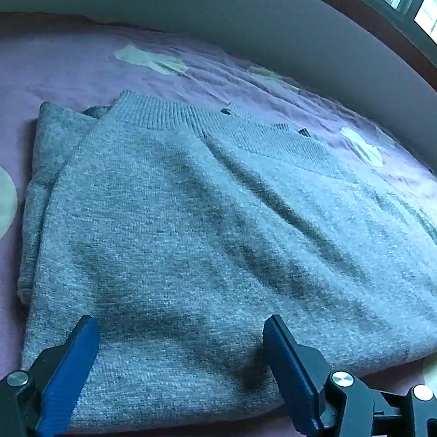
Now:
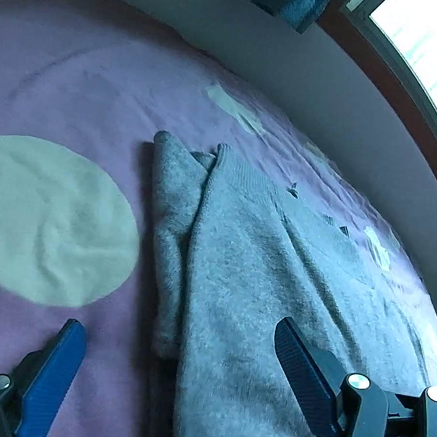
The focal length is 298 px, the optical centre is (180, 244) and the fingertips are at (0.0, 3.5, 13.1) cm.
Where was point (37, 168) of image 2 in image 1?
out of view
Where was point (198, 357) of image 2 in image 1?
[51, 299]
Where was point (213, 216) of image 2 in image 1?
[90, 156]
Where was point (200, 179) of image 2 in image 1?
[87, 129]
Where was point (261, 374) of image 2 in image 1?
[149, 304]
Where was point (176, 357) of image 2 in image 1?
[29, 301]
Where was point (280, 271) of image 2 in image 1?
[188, 183]
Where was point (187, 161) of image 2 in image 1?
[71, 118]
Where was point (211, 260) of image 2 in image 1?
[84, 197]
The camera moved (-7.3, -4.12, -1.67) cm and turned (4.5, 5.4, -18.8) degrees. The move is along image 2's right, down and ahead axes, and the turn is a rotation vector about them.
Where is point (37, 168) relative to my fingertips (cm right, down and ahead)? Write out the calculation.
Match in image 1: out of view, so can't triangulate
Estimated depth ≈ 14.4 cm
Right of the camera ≈ -7.8 cm
Down from the camera ≈ -4.1 cm
Offset = (right, down, depth) − fingertips = (-7.8, -4.1, 14.4) − (0.0, 3.5, 13.1) = (-7.8, -7.6, 1.3) cm
Between the fingers? no
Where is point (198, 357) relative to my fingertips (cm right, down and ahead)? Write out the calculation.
Match in image 1: (51, 299)
Lens distortion: large, but it mostly cancels out here
Corrected for the turn = (51, 299) rotated by (-4.5, -5.4, 18.8) degrees = (-1, 274)
Disparity in x = -1 − 198 = -199 px
Pixels from centre = -1 − 180 = -181 px
Depth = (focal length × move right − pixels from centre × move ahead) ÷ disparity = (298 × (-7.3) − (-181) × (-1.67)) ÷ (-199) = (-2175.4 − 302.27) ÷ (-199) = -2477.67 ÷ (-199) = 12.5 cm
Right of the camera ≈ 0.8 cm
Down from the camera ≈ 5.0 cm
Offset = (right, down, depth) − fingertips = (0.8, 5.0, 12.5) − (0.0, 3.5, 13.1) = (0.8, 1.5, -0.6) cm
Between the fingers? maybe
